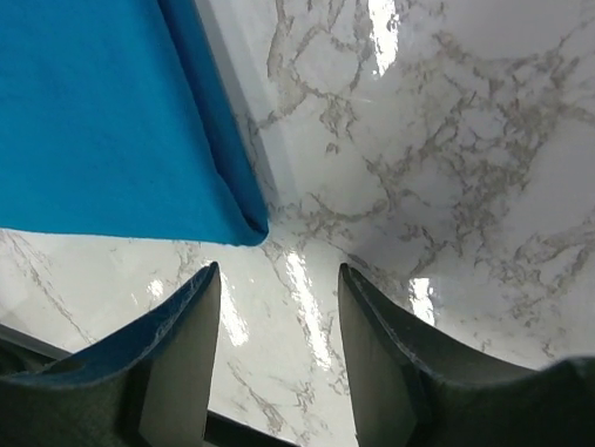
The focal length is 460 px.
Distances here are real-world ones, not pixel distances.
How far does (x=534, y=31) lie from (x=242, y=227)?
9.4 centimetres

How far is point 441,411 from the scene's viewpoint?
0.06 metres

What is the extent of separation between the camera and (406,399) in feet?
0.23

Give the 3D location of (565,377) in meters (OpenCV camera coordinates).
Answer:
(0.021, 0.012, 0.037)

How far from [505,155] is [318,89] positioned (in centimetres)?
4.8

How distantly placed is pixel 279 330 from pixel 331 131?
96mm

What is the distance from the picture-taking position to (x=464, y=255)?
4.97 inches

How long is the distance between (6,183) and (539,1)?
23.2cm

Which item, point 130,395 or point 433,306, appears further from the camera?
point 433,306

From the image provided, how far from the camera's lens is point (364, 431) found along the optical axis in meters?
0.11

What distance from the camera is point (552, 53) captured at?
0.09 metres

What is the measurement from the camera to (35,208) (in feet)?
0.72

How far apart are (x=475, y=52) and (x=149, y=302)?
0.19 m

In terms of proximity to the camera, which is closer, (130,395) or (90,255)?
(130,395)

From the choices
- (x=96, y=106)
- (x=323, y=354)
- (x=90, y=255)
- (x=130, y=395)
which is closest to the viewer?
(x=130, y=395)

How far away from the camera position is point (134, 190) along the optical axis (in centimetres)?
16.8

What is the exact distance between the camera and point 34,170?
19.9 centimetres

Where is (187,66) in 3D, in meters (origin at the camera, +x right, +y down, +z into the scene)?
(-0.031, -0.044, 0.127)

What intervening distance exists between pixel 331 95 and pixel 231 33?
3.3 centimetres

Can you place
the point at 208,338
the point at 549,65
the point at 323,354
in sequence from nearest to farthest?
the point at 549,65 < the point at 208,338 < the point at 323,354

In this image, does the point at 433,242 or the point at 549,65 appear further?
the point at 433,242

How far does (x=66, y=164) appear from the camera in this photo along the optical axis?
182 millimetres

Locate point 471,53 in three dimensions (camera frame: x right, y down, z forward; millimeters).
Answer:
(37, -36, 97)
